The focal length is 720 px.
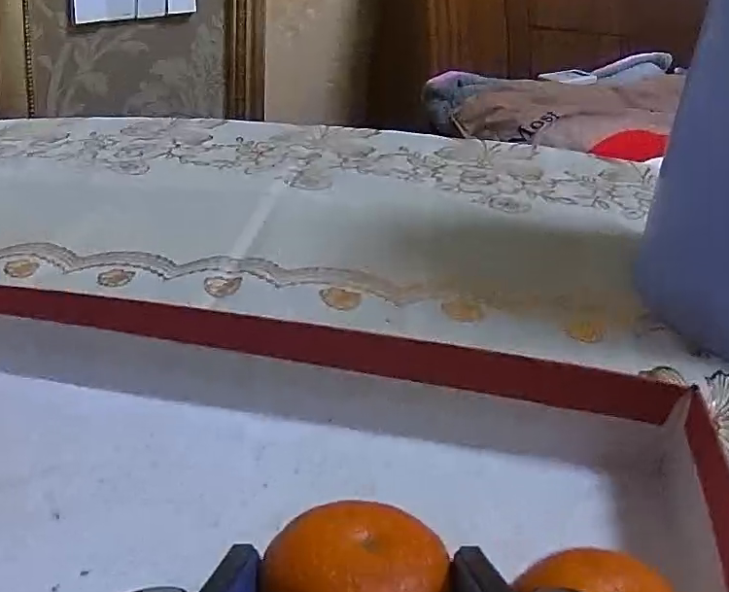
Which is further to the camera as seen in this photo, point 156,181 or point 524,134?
point 524,134

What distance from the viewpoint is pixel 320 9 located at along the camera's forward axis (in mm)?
1091

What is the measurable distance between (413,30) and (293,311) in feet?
2.993

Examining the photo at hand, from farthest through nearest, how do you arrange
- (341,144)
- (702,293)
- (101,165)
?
(341,144) > (101,165) > (702,293)

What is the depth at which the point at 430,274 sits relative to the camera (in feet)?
1.123

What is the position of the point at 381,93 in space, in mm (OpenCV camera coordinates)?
(28, -341, 1187)

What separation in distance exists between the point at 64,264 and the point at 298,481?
192mm

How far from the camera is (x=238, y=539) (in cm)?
18.6

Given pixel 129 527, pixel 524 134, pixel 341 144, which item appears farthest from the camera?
pixel 524 134

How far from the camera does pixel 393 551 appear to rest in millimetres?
128

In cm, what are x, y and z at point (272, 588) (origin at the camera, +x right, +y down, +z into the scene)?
(-1.7, 5.5, 12.8)

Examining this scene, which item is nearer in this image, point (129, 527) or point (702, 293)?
point (129, 527)

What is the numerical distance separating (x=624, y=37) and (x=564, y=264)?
1263 mm

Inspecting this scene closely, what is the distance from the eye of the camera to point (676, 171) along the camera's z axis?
1.055 ft

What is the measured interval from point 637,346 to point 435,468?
0.431 ft

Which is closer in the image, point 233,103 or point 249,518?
point 249,518

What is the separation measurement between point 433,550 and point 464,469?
85mm

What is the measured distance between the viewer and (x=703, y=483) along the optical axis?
7.26 inches

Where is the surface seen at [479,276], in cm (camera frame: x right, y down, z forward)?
(5.5, -1.0, 34.3)

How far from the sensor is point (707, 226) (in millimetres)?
300

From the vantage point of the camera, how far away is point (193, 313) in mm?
227

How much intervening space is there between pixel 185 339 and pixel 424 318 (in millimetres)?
111

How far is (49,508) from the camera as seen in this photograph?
19.0 cm
